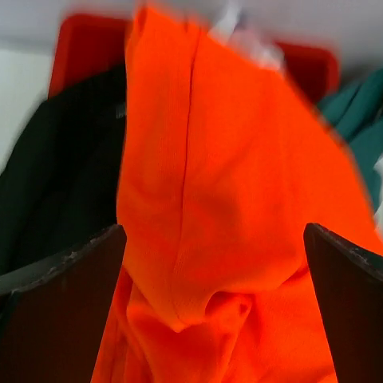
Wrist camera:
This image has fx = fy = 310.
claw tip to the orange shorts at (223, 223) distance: 0.04 m
